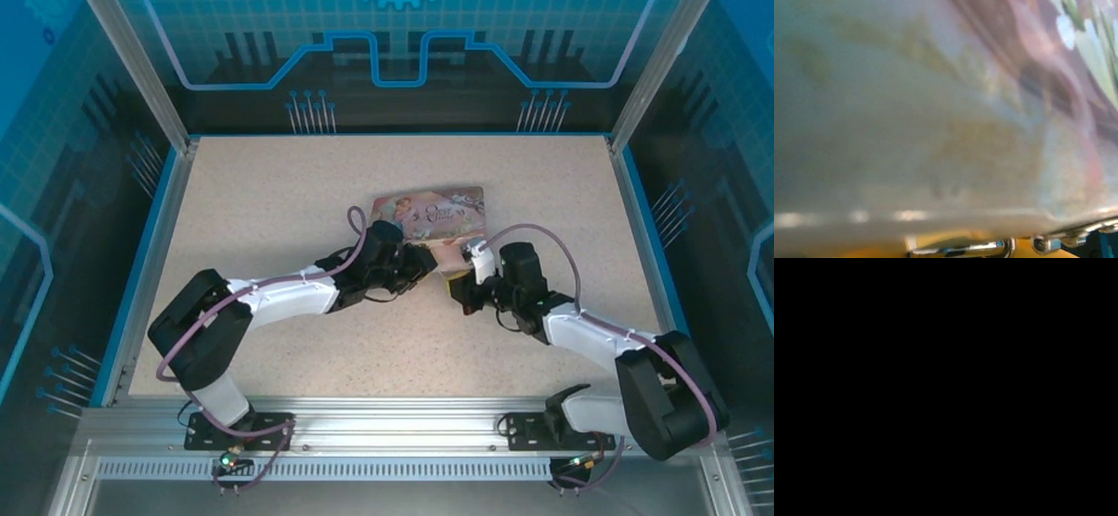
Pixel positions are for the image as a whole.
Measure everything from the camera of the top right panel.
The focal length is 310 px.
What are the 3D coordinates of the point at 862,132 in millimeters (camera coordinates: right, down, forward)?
(-13, 1, 49)

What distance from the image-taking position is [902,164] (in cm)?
5.1

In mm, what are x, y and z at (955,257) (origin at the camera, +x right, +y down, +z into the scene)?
(2, 30, 71)

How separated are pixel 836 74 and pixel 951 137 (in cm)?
2.3

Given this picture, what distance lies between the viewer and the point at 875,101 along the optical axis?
5.0cm

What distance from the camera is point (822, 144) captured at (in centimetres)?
4.6

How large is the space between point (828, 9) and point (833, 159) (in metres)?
0.024

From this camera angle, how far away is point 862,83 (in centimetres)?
5.0

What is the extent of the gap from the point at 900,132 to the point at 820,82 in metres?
0.015

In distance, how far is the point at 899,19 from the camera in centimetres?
5.4

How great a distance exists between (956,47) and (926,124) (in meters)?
0.017

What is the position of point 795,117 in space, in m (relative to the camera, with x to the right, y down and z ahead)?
(-0.022, -0.002, 0.045)

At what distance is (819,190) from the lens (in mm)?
45

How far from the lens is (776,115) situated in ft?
0.144

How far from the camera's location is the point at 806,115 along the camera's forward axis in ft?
0.150

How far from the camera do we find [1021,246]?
0.073 meters
